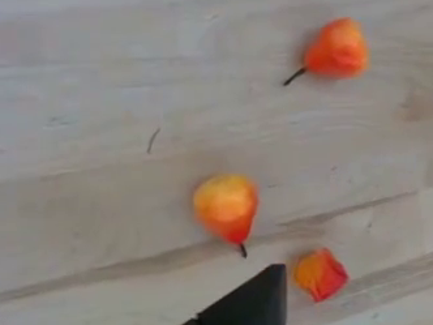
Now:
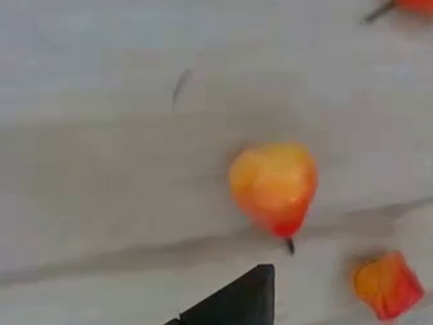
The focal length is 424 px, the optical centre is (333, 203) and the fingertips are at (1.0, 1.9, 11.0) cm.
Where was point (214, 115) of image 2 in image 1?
[179, 158]
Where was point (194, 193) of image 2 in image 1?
[167, 216]
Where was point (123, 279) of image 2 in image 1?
[116, 286]
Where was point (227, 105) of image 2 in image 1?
[188, 150]
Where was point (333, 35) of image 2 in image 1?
[261, 96]
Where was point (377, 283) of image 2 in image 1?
[311, 274]
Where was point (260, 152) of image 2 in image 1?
[215, 181]
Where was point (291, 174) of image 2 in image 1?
[239, 195]
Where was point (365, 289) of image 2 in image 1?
[302, 278]
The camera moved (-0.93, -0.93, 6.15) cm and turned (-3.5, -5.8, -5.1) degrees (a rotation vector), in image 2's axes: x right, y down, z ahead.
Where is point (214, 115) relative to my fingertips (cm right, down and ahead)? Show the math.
Match in image 1: (179, 158)
Lens distortion: small
Corrected for the turn = (179, 158) rotated by (3.5, 5.8, 5.1) degrees = (230, 122)
Parallax in x = 230 − 214 = 16 px
Pixels from centre = 230 − 333 = -103 px
Depth = (focal length × move right − pixels from centre × move ahead) ÷ parallax = (424 × (-0.93) − (-103) × 6.15) ÷ 16 = (-394.32 − (-633.45)) ÷ 16 = 239.13 ÷ 16 = 14.9 cm
Right of the camera = (x − centre x) × depth ÷ focal length = (214 − 333) × 14.9 ÷ 424 = -4.2 cm
Down from the camera = (y − centre y) × depth ÷ focal length = (115 − 203) × 14.9 ÷ 424 = -3.1 cm
From the fingertips = (right, down, depth) − fingertips = (-4.2, -3.1, 14.9) − (1.0, 1.9, 11.0) = (-5.2, -5.0, 3.9) cm
If I closed now, would that point be between the fingertips? no
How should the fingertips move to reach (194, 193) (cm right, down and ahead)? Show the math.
Match in image 1: (167, 216)
Lens distortion: small
Corrected for the turn = (167, 216) rotated by (3.5, 5.8, 5.1) degrees = (215, 178)
Parallax in x = 215 − 194 = 21 px
Pixels from centre = 215 − 333 = -118 px
Depth = (focal length × move right − pixels from centre × move ahead) ÷ parallax = (424 × (-0.93) − (-118) × 6.15) ÷ 21 = (-394.32 − (-725.7)) ÷ 21 = 331.38 ÷ 21 = 15.8 cm
Right of the camera = (x − centre x) × depth ÷ focal length = (194 − 333) × 15.8 ÷ 424 = -5.2 cm
Down from the camera = (y − centre y) × depth ÷ focal length = (193 − 203) × 15.8 ÷ 424 = -0.4 cm
From the fingertips = (right, down, depth) − fingertips = (-5.2, -0.4, 15.8) − (1.0, 1.9, 11.0) = (-6.2, -2.3, 4.8) cm
If I closed now, would that point be between the fingertips? no
